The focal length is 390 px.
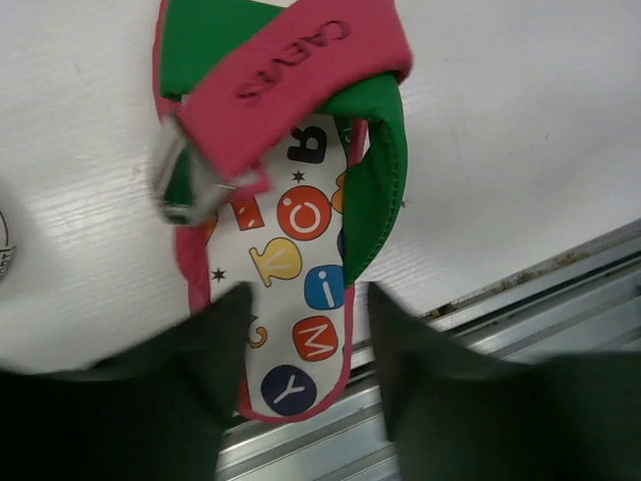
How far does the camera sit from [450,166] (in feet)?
0.792

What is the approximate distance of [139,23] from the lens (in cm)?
19.7

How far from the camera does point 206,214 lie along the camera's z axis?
15.1cm

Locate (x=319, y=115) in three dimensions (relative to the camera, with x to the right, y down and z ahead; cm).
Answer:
(-0.2, -6.1, 18.2)

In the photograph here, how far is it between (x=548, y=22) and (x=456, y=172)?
120 mm

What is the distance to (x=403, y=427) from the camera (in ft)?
0.254

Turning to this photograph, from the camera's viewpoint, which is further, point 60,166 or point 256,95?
point 60,166

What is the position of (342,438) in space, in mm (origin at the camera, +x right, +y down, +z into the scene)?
(11, 115, 234)

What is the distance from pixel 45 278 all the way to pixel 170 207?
97 mm

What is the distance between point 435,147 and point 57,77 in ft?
0.675

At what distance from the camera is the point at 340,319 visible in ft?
0.597

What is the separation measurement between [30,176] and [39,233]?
28 mm

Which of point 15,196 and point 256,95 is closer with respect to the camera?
point 256,95

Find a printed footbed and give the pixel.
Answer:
(300, 215)

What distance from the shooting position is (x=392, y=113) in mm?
143

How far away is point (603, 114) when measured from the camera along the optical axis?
0.266m

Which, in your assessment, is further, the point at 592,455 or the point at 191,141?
the point at 191,141

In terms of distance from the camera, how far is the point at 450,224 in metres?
0.243
